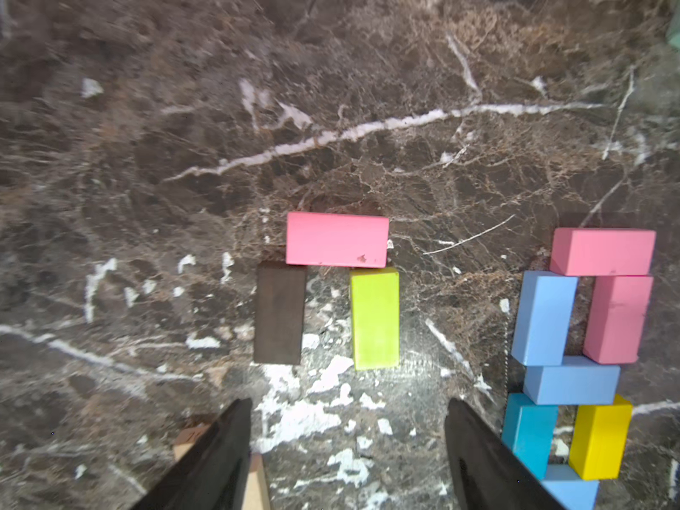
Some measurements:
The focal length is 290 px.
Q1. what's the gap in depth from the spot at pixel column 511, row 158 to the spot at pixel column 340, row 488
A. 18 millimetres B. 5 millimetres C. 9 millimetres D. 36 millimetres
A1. D

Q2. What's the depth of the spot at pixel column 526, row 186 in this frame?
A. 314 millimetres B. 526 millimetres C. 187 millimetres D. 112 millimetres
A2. C

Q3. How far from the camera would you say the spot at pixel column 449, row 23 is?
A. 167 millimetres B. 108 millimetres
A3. A

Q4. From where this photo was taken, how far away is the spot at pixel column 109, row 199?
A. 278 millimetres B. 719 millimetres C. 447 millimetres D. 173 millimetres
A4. D

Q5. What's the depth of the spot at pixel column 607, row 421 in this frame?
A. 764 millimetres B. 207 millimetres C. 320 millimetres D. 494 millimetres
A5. B

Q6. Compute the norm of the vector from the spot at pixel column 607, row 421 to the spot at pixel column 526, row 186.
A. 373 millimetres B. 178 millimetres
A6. B

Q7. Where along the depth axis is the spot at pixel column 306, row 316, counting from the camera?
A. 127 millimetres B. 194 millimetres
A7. B

